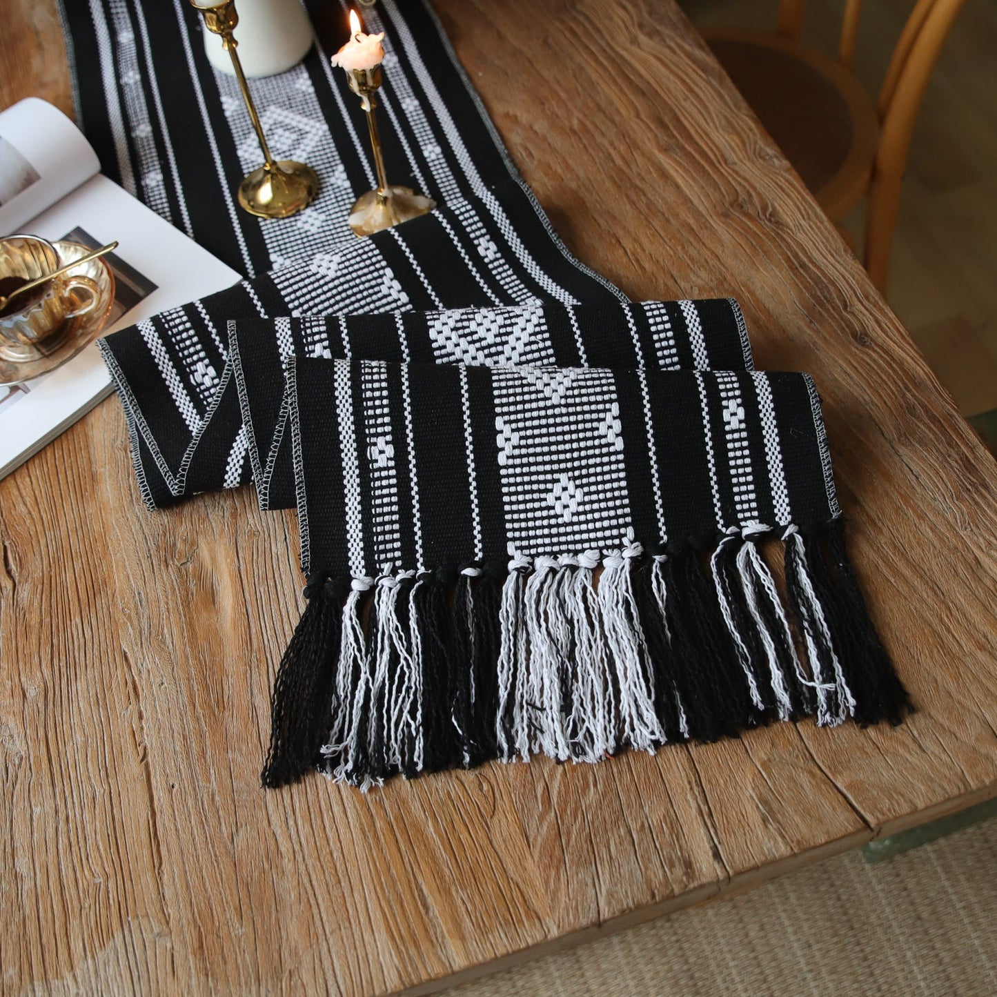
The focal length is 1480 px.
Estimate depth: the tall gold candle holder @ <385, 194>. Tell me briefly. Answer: Looking through the camera, the tall gold candle holder @ <385, 194> is about 958 mm away.
